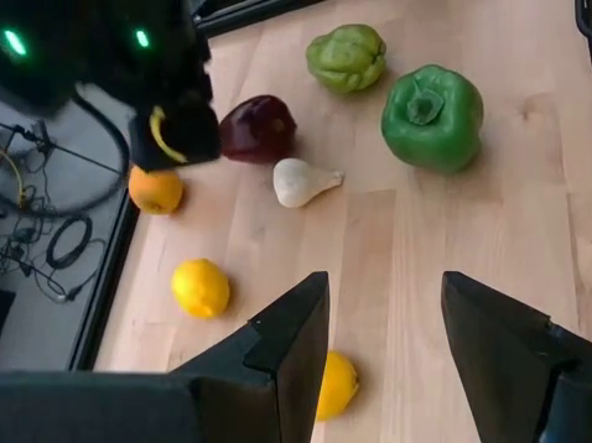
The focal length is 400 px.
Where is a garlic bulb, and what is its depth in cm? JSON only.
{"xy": [301, 181], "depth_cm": 38.2}
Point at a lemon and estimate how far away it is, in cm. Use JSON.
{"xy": [200, 282], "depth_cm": 37.8}
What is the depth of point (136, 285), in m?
0.474
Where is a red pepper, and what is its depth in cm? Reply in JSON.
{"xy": [256, 128], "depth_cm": 40.3}
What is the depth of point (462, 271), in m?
0.324
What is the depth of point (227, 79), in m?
0.547
